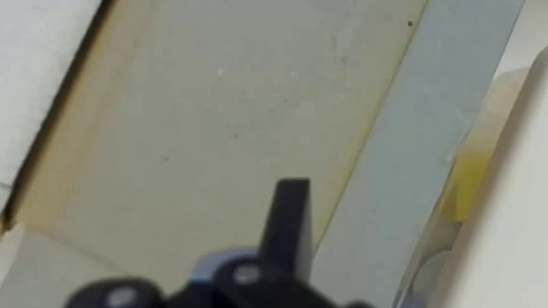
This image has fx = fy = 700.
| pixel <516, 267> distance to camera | 30.7 cm |
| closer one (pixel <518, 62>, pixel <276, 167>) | pixel <276, 167> |
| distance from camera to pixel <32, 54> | 29.9 cm |
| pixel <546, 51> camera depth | 30.7 cm |
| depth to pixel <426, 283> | 35.5 cm |
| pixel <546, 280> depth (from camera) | 31.5 cm |
